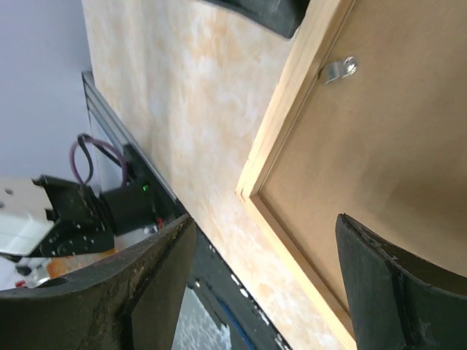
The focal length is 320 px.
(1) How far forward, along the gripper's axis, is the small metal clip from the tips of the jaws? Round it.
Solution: Approximately 5 cm
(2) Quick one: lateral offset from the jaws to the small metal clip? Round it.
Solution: Right: 3 cm
